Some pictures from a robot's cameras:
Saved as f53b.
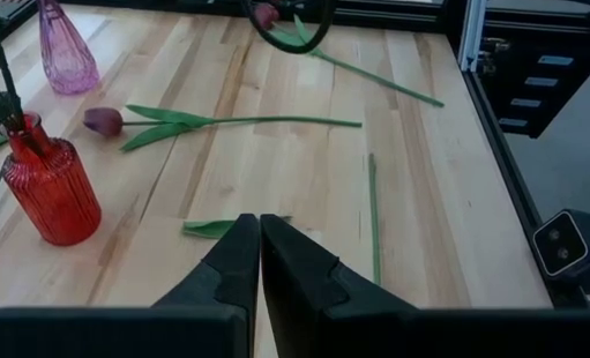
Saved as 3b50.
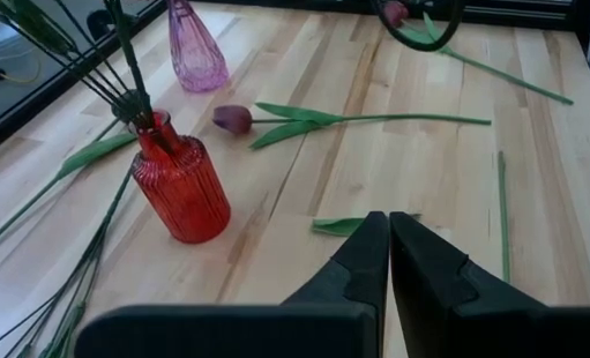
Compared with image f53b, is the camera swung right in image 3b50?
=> no
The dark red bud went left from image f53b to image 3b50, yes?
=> no
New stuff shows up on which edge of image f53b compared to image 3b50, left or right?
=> right
